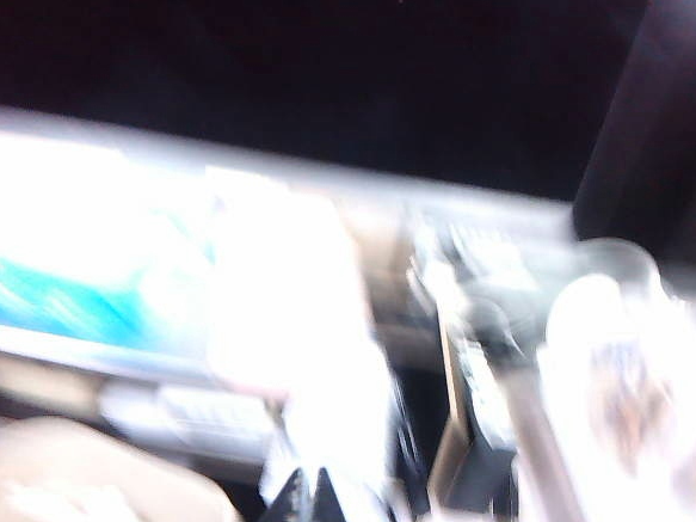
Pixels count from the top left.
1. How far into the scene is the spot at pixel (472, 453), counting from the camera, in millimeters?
Roughly 395 millimeters.
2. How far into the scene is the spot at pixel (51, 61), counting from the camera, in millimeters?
Roughly 399 millimeters.
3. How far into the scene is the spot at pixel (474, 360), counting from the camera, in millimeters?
Roughly 444 millimeters.
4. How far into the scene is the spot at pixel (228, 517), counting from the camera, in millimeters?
Roughly 389 millimeters.
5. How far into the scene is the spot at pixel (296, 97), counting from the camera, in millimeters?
Roughly 419 millimeters.
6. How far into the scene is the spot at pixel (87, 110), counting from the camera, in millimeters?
Roughly 416 millimeters.
